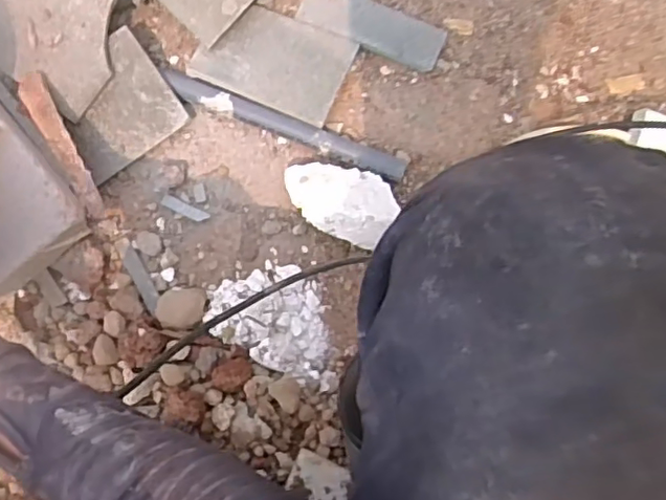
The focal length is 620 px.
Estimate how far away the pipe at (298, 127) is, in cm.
63.1
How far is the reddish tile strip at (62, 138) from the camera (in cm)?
59.0
